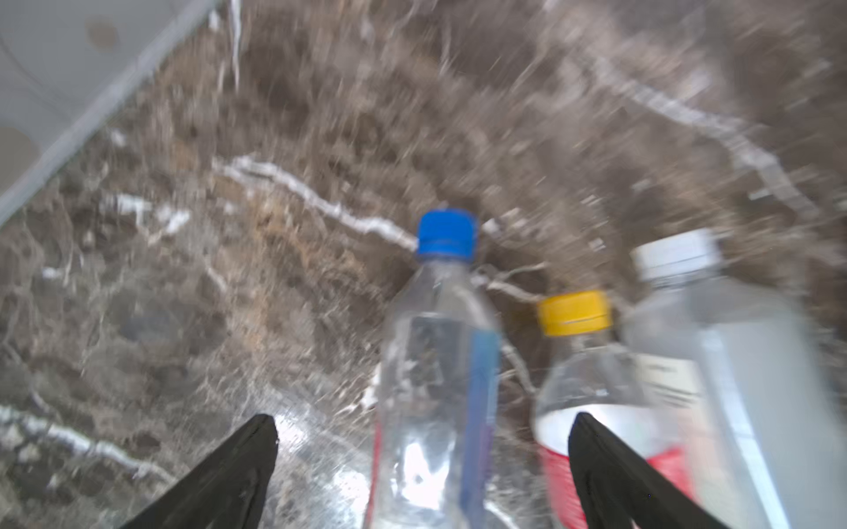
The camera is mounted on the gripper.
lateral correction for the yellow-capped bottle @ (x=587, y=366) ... Right
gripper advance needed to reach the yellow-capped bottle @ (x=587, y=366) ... 4.3 cm
